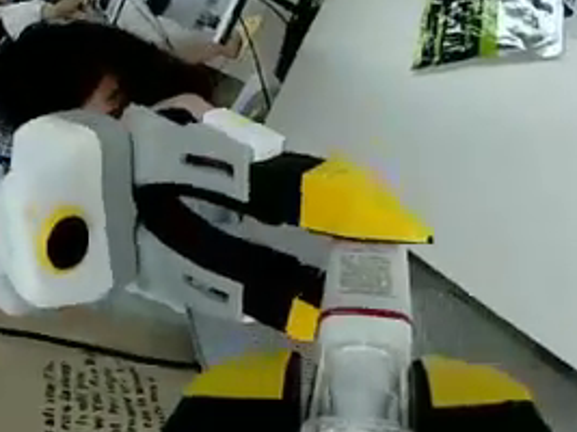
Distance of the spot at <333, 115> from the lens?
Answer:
Maybe 19.8 inches.
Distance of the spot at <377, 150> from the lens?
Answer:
Maybe 17.2 inches.
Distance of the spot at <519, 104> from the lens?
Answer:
Maybe 12.5 inches.
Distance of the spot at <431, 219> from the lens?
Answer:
Maybe 14.5 inches.
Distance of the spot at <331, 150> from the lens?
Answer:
Maybe 19.4 inches.
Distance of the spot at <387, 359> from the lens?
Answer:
Maybe 4.5 inches.
